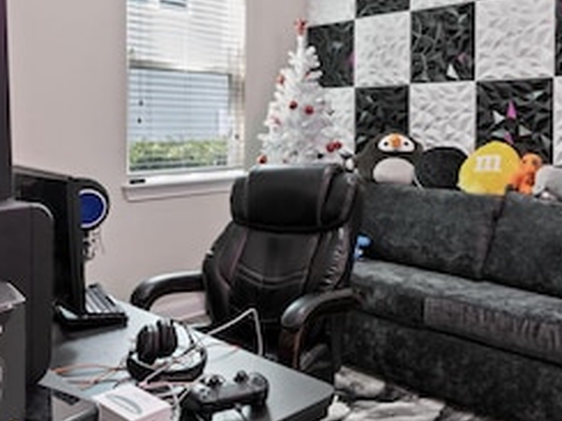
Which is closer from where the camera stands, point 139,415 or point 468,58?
point 139,415

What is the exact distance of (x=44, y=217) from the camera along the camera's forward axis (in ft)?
3.69

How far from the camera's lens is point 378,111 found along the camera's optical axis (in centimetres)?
402

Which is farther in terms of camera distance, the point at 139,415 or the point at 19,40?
the point at 19,40

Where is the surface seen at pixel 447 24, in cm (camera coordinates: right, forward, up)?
(103, 352, 115)

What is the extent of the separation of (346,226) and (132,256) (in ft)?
6.00

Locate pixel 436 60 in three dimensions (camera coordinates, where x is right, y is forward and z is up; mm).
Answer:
(984, 3633, 945)

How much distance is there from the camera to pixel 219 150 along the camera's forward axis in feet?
13.8

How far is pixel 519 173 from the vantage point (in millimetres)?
3123

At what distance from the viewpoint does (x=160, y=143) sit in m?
3.85

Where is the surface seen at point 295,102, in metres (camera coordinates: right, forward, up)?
(0.12, 4.02, 0.74)

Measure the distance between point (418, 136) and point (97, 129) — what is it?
75.1 inches

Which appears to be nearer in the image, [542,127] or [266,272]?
[266,272]

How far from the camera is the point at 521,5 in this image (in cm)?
316

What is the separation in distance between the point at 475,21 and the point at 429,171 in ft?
3.06

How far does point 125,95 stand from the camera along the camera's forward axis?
11.9 ft

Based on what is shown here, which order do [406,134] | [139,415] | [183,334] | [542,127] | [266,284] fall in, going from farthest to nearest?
[406,134], [542,127], [266,284], [183,334], [139,415]

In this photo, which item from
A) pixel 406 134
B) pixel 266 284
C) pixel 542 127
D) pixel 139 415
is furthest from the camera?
pixel 406 134

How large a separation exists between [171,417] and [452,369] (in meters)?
1.79

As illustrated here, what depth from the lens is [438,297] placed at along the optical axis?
8.98 ft

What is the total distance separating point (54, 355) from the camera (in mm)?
1544

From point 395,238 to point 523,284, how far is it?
0.76 m

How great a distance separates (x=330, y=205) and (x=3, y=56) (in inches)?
53.7
